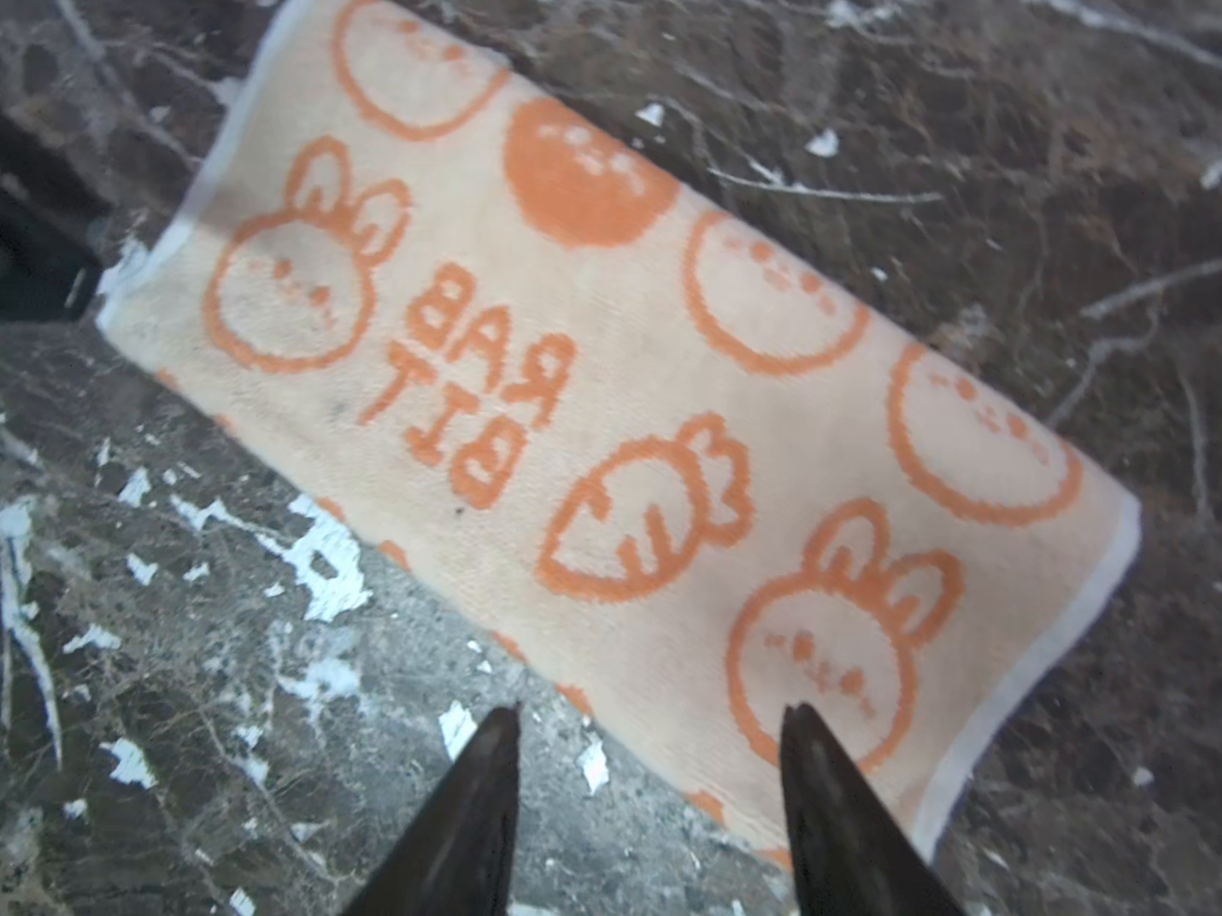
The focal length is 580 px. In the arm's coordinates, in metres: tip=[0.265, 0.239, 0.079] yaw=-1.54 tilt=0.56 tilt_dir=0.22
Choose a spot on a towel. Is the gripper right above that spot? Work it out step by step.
Towel: pixel (723, 500)
Where the gripper would land: (666, 635)
Error right in the image ≈ 0.015 m
Error up in the image ≈ 0.033 m
Image right, in the arm's axes = (cos(yaw), sin(yaw)) = (cos(-1.54), sin(-1.54)) = (0.031, -1.000)
Image up, in the arm's axes = (-sin(yaw), cos(yaw)) = (1.000, 0.031)
Move = error right · image right + error up · image up = 0.015 · (0.031, -1.000) + 0.033 · (1.000, 0.031) = (0.033, -0.014) m
Goal = tip + move = (0.265, 0.239) + (0.033, -0.014) = (0.298, 0.225) m
Distance to move = √(0.033² + (-0.014)²) = 0.036 m
Lined up (within 0.02 m)? 0.036 ≥ 0.02, so no
